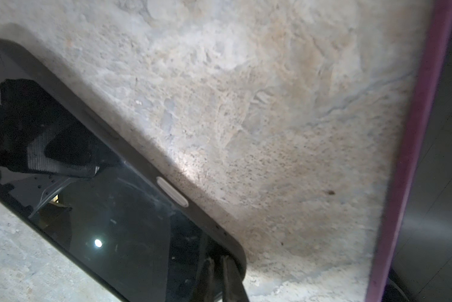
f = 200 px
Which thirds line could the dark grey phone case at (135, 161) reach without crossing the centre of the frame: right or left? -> left
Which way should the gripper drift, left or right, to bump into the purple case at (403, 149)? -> right
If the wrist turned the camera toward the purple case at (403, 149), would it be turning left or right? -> right
